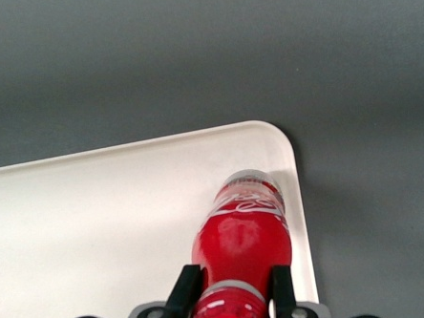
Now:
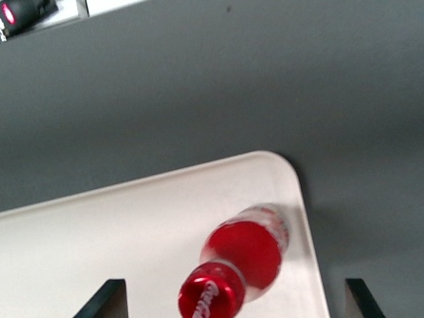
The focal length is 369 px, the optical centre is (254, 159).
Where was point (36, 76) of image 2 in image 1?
[19, 28]
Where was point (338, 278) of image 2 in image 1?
[329, 256]
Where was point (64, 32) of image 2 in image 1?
out of view
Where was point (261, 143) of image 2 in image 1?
[257, 113]
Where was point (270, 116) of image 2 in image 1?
[268, 85]
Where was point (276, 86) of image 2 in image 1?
[276, 53]
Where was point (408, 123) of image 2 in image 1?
[411, 100]
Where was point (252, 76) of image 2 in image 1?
[252, 41]
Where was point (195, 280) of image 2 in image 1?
moved
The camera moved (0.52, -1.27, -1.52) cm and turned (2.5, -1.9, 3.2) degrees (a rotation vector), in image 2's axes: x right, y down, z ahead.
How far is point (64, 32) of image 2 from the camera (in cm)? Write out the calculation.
In image 1: out of view, so can't triangulate
Depth by eye ≈ 36.9 cm
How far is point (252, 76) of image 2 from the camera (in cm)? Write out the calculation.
In image 1: (252, 41)
Lens distortion: small
Without the rotation = (252, 41) rotated by (-2.5, 1.9, -3.2) degrees = (258, 58)
Shift in y = 58 - 76 = -18 px
Pixels from centre = 58 - 159 = -101 px
Depth = (focal length · move down - pixels from centre · move ahead) / shift = (369 · (-1.27) - (-101) · (-1.52)) / (-18) = (-468.63 - 153.52) / (-18) = -622.15 / (-18) = 34.6 cm
